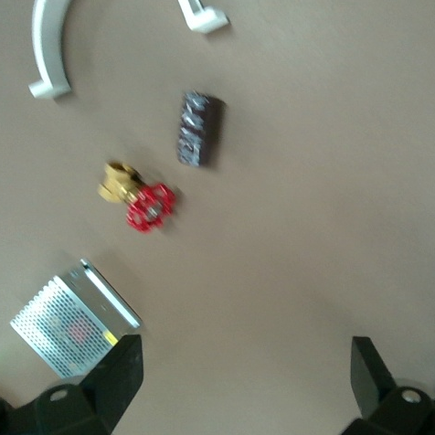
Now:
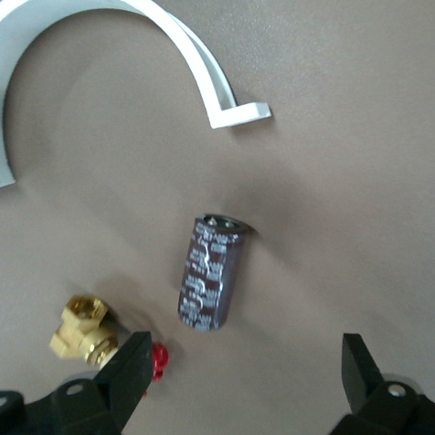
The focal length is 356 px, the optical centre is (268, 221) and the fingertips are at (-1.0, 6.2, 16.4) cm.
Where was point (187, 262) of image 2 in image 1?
[181, 120]
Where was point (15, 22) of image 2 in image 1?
out of view
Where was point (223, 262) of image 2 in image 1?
[203, 118]
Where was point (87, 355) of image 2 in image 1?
[124, 197]
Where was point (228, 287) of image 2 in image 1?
[209, 136]
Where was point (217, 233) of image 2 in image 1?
[197, 97]
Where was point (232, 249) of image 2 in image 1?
[208, 107]
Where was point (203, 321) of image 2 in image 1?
[194, 159]
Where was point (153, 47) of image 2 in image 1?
out of view
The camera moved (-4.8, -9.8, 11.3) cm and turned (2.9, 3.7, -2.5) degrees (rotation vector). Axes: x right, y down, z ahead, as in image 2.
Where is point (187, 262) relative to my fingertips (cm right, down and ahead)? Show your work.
Same point in image 1: (181, 120)
Lens distortion: small
Corrected for the turn = (181, 120) rotated by (-2.9, -3.7, 2.5) degrees = (162, 133)
Parallax in y = 133 − 262 = -129 px
Pixels from centre = 133 − 221 = -88 px
Depth = (focal length × move down − pixels from centre × move ahead) / parallax = (356 × (-9.8) − (-88) × 11.3) / (-129) = (-3488.8 − (-994.4)) / (-129) = -2494.4 / (-129) = 19.3 cm
Right of the camera = (x − centre x) × depth / focal length = (187 − 268) × 19.3 / 356 = -4.4 cm
Down from the camera = (y − centre y) × depth / focal length = (262 − 221) × 19.3 / 356 = 2.2 cm
From the fingertips = (right, down, depth) − fingertips = (-4.4, 2.2, 19.3) − (-1.0, 6.2, 16.4) = (-3.4, -4.0, 2.9) cm
Is that point where the fingertips would close? no
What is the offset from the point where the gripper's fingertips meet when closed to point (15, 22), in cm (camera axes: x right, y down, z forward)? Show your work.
Same point in image 1: out of view, so can't triangulate
Depth ≈ 18.9 cm
Right of the camera ≈ -13.6 cm
Down from the camera ≈ -10.7 cm
From the fingertips = (right, down, depth) − fingertips = (-13.6, -10.7, 18.9) − (-1.0, 6.2, 16.4) = (-12.6, -16.9, 2.5) cm
Is that point where the fingertips would close? no
